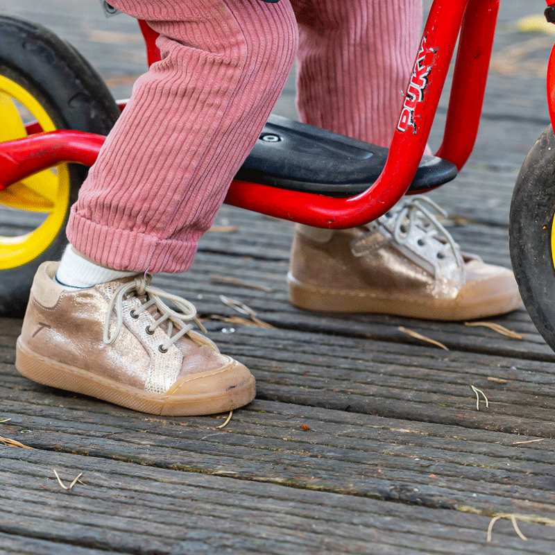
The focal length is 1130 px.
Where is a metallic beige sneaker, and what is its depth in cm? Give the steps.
Pixel: (127, 347)
Endpoints: (26, 314), (254, 391)
Apparent size = √((254 - 26)² + (391 - 314)²) = 241 px
True size ≈ 15.5 cm
Distance = focal length · true size / apparent size = 1130 · 15.5 / 241 = 72.7 cm
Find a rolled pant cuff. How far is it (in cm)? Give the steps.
Pixel: (130, 248)
Endpoints: (67, 234), (192, 262)
Apparent size = √((192 - 67)² + (262 - 234)²) = 128 px
True size ≈ 7.9 cm
Distance = focal length · true size / apparent size = 1130 · 7.9 / 128 = 69.7 cm
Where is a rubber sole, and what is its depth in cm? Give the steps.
Pixel: (130, 393)
Endpoints: (15, 366), (246, 404)
Apparent size = √((246 - 15)² + (404 - 366)²) = 234 px
True size ≈ 15.0 cm
Distance = focal length · true size / apparent size = 1130 · 15.0 / 234 = 72.4 cm
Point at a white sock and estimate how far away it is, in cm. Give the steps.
Pixel: (84, 272)
Endpoints: (57, 268), (135, 275)
Apparent size = √((135 - 57)² + (275 - 268)²) = 78 px
True size ≈ 5.1 cm
Distance = focal length · true size / apparent size = 1130 · 5.1 / 78 = 73.9 cm
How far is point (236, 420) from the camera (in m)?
0.71
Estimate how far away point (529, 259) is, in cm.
70.9
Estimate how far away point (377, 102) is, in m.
0.83
